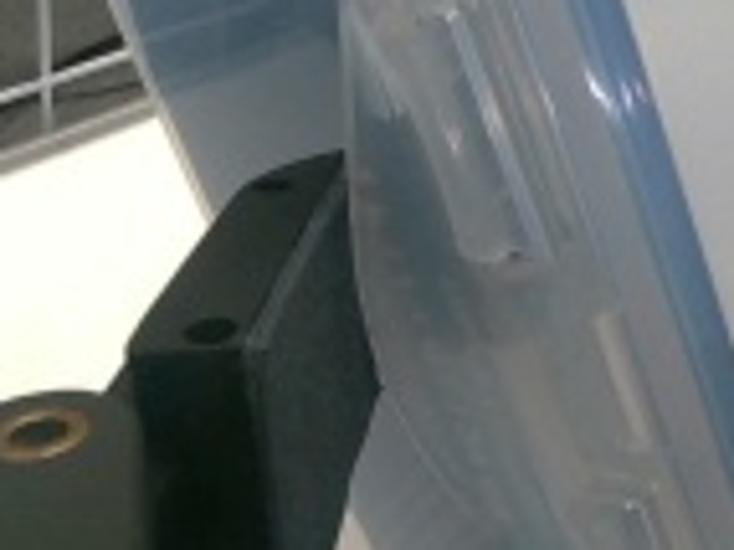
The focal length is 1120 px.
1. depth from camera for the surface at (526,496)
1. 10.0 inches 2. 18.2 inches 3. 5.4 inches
3. 5.4 inches
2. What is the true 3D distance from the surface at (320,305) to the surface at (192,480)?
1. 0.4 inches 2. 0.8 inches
2. 0.8 inches
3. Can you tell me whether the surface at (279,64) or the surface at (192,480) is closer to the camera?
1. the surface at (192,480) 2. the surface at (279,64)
1. the surface at (192,480)
